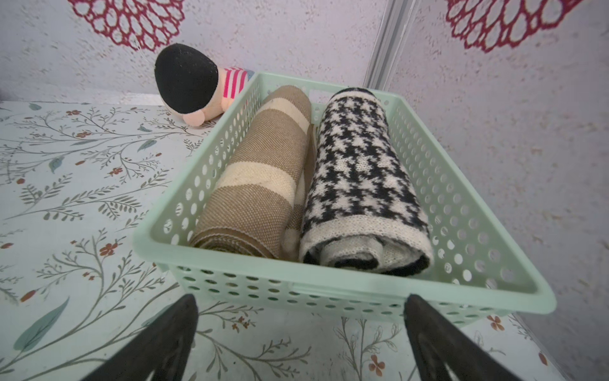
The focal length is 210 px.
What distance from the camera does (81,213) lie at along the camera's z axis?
218mm

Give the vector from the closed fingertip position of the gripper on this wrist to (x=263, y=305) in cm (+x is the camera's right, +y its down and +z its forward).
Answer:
(-3.2, 3.9, 7.9)

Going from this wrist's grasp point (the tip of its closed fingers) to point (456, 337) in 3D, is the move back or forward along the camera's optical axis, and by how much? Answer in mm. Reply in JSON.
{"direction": "back", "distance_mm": 26}

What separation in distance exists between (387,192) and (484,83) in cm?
24.3

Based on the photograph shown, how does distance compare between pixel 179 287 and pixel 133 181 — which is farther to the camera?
pixel 133 181

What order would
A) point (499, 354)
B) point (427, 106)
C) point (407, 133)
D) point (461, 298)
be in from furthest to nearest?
point (427, 106)
point (407, 133)
point (499, 354)
point (461, 298)

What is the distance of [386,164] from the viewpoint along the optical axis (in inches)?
8.01

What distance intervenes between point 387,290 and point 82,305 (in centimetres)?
22.2

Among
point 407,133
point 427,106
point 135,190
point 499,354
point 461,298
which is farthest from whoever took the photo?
point 427,106

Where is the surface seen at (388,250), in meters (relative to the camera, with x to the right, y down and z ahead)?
(0.067, 0.045, 0.164)

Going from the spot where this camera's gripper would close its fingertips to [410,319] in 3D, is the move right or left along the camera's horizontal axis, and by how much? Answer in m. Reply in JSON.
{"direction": "right", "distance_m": 0.047}

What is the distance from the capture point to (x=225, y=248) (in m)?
0.149

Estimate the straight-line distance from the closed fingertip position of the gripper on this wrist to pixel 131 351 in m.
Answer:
0.061

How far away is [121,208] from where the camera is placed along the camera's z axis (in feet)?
0.754

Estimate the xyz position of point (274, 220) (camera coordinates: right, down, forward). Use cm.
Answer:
(-2.1, 2.4, 16.5)

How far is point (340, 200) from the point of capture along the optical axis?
0.574 ft

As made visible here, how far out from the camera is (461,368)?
0.212ft

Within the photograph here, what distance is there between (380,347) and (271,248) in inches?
4.59

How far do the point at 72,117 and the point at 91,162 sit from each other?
13.0 centimetres

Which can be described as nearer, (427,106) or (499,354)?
(499,354)

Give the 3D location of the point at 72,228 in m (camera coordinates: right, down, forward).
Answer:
(-0.221, 0.037, 0.205)

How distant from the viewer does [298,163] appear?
0.782 ft

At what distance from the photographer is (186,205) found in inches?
6.39

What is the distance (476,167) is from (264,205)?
0.305m

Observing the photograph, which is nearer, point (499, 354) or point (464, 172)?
point (499, 354)

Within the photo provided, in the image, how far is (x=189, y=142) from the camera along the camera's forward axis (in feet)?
1.088

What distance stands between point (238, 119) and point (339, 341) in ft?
0.797
